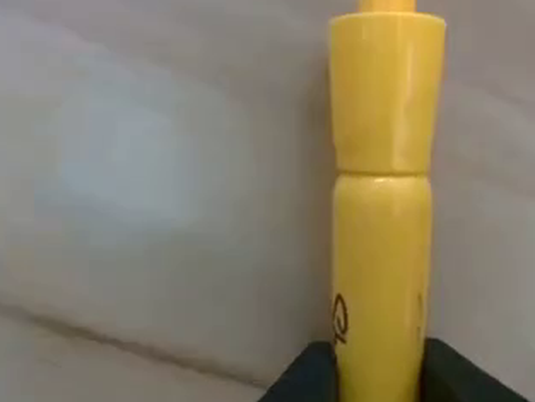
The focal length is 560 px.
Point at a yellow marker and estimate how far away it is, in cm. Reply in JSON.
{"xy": [387, 38], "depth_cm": 8.1}
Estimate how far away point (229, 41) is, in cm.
9.2
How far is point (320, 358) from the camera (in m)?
0.095
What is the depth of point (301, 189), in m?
0.099
